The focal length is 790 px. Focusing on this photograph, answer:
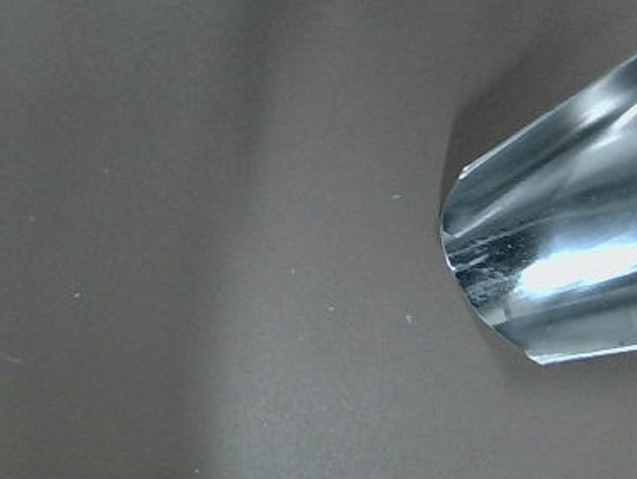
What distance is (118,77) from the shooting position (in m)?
0.26

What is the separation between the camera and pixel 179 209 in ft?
0.88

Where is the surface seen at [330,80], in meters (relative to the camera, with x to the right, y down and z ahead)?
(0.004, -0.053, 0.262)

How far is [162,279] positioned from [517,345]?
0.408ft

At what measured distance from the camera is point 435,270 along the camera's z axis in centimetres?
27.2

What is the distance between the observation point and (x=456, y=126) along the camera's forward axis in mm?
264

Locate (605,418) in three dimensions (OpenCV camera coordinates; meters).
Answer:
(0.102, 0.064, 0.279)

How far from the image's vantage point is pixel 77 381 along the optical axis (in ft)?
0.91

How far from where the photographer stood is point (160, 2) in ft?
0.85

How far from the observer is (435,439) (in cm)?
28.0

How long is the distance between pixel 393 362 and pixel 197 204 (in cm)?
8.7

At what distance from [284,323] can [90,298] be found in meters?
0.07

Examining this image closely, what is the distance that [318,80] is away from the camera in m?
0.26

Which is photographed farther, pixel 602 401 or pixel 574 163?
pixel 602 401

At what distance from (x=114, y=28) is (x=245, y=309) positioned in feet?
0.34

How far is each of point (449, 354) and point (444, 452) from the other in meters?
0.04

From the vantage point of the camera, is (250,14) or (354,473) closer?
(250,14)

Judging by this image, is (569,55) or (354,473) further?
(354,473)

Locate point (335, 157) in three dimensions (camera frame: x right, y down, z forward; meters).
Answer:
(0.006, -0.028, 0.266)

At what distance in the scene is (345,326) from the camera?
27.4 cm

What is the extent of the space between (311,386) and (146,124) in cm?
10.7
